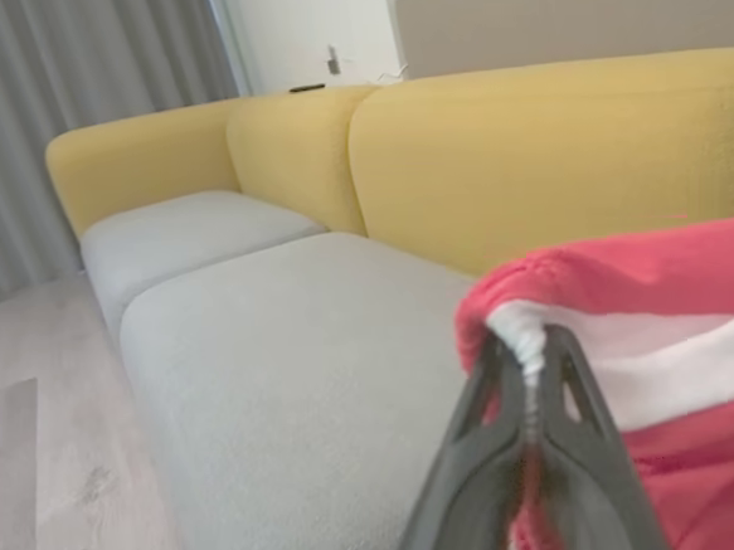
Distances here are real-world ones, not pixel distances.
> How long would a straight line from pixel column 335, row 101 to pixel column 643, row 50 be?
0.88 m.
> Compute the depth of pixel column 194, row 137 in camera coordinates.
2.64 m.
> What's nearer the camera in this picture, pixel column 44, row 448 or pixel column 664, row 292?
Pixel column 664, row 292.
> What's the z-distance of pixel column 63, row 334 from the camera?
2.49 m.
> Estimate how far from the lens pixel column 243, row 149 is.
2.45 m.
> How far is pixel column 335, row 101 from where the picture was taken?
1.70 m.
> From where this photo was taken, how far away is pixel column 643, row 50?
1.03 m.
